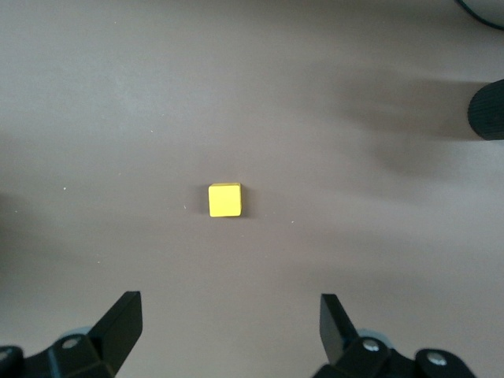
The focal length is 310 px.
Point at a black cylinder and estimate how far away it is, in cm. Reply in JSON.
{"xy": [485, 114], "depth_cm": 46.1}
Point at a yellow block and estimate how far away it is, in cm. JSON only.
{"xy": [224, 196], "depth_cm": 48.7}
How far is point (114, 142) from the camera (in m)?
0.531
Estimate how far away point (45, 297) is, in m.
0.570
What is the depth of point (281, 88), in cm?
51.2
